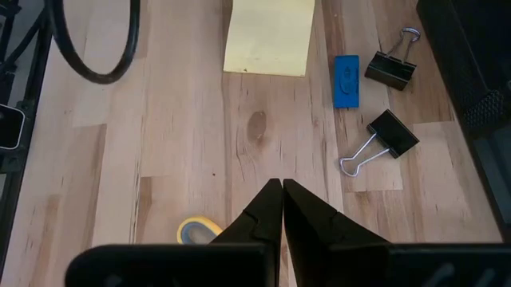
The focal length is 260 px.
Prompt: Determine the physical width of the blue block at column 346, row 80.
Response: 2.0 centimetres

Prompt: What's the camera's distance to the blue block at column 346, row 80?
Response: 21.2 centimetres

